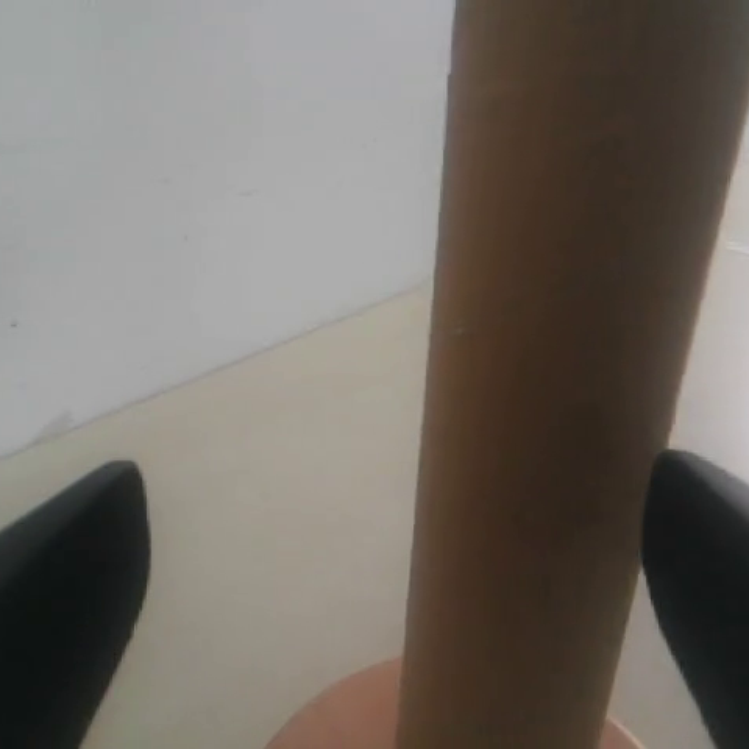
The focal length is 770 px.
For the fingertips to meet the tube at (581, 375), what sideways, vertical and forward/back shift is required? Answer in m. right 0.029m, up 0.022m and forward 0.016m
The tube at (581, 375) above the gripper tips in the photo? yes
